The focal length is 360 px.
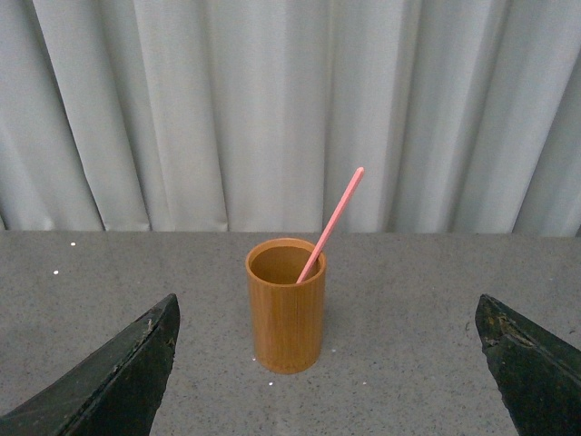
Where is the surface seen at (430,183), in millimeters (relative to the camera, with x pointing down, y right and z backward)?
(-70, 246, -635)

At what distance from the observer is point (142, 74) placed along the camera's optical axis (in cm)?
52.9

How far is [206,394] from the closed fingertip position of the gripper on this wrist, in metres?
0.34

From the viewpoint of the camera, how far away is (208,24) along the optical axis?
508 mm

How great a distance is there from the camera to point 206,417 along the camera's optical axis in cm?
35.9

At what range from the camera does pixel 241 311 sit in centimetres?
48.5

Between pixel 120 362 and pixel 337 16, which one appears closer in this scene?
pixel 120 362

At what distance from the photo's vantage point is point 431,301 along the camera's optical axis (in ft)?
1.64

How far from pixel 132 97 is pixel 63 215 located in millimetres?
260

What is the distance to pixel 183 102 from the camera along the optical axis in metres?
0.53

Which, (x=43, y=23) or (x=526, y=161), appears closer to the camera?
(x=43, y=23)

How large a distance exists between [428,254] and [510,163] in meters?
0.21

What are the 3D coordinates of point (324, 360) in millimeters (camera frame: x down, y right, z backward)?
(159, 39, -418)

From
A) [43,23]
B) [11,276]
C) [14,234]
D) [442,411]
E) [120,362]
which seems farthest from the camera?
[14,234]

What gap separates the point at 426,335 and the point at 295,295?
0.21 metres

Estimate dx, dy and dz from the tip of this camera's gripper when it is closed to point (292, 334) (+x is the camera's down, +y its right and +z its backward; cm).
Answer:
(9.2, -0.6, -26.9)

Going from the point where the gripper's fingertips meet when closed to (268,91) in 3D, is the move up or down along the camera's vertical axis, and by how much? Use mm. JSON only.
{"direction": "up", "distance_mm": 217}

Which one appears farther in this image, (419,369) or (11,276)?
(11,276)

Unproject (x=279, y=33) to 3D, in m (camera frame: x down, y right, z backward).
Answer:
(-0.254, -0.016, -0.482)

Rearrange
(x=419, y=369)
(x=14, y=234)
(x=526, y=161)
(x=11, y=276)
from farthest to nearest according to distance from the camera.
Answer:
1. (x=14, y=234)
2. (x=526, y=161)
3. (x=11, y=276)
4. (x=419, y=369)

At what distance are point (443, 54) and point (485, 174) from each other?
236mm

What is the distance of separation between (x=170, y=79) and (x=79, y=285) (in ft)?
1.08

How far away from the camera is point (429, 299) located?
0.50 metres

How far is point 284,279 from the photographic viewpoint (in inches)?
16.53

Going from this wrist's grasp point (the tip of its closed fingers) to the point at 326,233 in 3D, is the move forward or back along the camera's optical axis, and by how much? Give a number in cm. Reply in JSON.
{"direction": "forward", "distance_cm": 27.3}

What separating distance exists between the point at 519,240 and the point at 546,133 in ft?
0.60

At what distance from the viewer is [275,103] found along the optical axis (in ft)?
1.76
